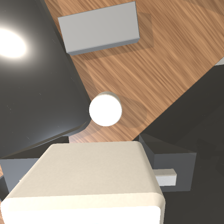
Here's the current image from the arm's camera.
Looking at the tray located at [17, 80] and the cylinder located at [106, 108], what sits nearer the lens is the cylinder.
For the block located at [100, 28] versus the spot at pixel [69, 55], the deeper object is the spot at pixel [69, 55].
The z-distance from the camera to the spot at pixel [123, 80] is 10.2 inches.
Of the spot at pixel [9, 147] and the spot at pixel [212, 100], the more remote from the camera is the spot at pixel [212, 100].
